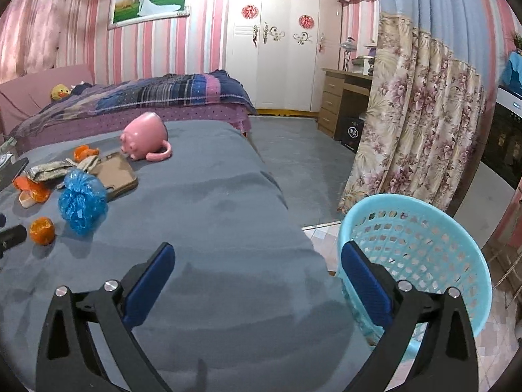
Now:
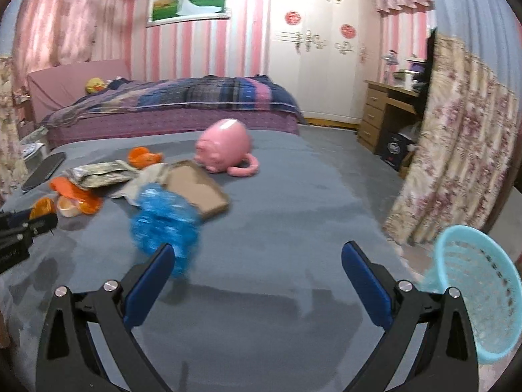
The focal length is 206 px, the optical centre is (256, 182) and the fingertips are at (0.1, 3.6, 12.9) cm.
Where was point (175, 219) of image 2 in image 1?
[85, 193]
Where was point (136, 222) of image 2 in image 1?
[61, 197]
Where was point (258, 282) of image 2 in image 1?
[140, 242]
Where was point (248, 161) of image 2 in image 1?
[164, 147]
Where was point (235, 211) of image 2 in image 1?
[140, 188]
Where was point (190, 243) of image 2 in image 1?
[97, 211]
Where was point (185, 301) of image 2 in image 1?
[88, 256]
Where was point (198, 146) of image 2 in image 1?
[121, 138]
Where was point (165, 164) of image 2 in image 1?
[96, 156]
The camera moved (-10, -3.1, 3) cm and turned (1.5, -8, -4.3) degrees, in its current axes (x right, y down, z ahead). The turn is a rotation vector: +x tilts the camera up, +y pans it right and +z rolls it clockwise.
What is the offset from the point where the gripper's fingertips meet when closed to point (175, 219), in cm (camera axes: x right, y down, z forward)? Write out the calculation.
Match in image 1: (85, 193)
Lens distortion: too large to triangulate
Depth by eye ≈ 17.4 cm
Right of the camera ≈ -7.4 cm
Down from the camera ≈ 3.4 cm
Offset = (right, down, depth) − fingertips = (-7.4, 3.4, 17.4) − (0.1, 3.6, 12.9) = (-7.5, -0.2, 4.5) cm
Between the fingers? no
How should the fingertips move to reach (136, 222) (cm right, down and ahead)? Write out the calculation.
Match in image 1: (61, 197)
Lens distortion: too large to triangulate
Depth by eye ≈ 16.6 cm
Right of the camera ≈ -11.2 cm
Down from the camera ≈ 3.7 cm
Offset = (right, down, depth) − fingertips = (-11.2, 3.7, 16.6) − (0.1, 3.6, 12.9) = (-11.3, 0.1, 3.7) cm
Between the fingers? no
